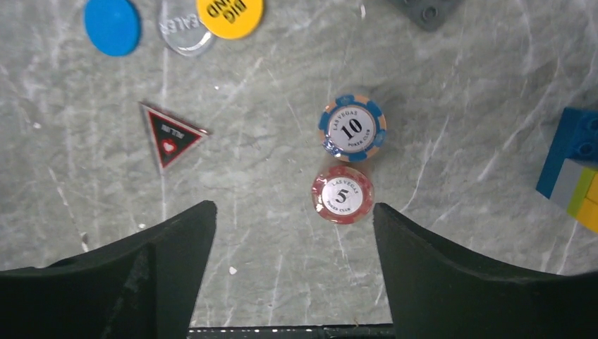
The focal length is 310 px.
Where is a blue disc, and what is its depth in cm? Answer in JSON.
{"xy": [111, 15], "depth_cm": 25.1}
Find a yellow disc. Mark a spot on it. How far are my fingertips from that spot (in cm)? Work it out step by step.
Where the fingertips would meet: pixel (292, 206), depth ≈ 14.9 cm
Yellow disc: pixel (231, 17), depth ≈ 22.9 cm
Ahead = object depth - fingertip depth = 22.9 - 14.9 = 8.0 cm
Right of the fingertips ≈ -4.9 cm
Down from the fingertips ≈ -13.2 cm
Total distance = √(ahead² + right² + down²) = √(8.0² + (-4.9)² + (-13.2)²) = 16.2 cm
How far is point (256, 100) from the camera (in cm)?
25.4
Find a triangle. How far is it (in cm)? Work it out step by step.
Pixel: (175, 135)
Edge pixels: (144, 102), (184, 152)
Span in pixels = √((184 - 144)² + (152 - 102)²) = 64 px
Real span ≈ 5.6 cm
Depth = focal length · real span / span in pixels = 310 · 5.6 / 64 = 27.1 cm
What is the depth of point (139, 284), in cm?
8.2
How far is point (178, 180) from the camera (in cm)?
29.3
